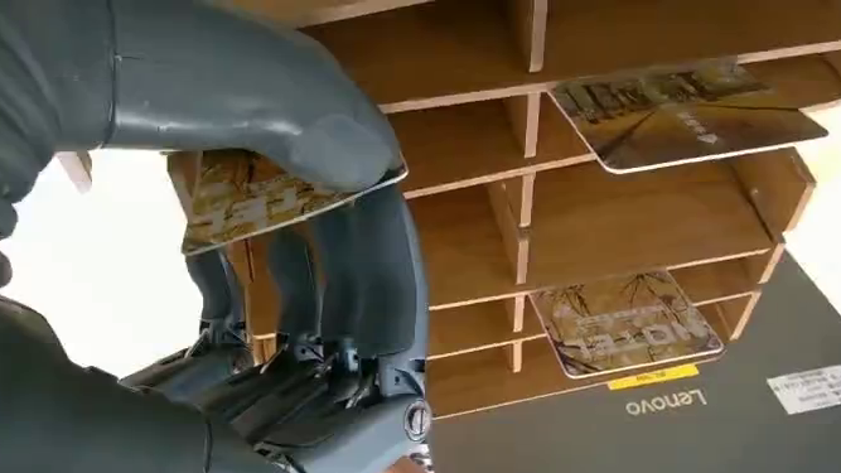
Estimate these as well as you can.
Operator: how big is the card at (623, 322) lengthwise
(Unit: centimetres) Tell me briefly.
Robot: About 5.5 cm, I think.
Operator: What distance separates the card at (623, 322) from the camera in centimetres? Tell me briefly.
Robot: Estimated at 19.3 cm.
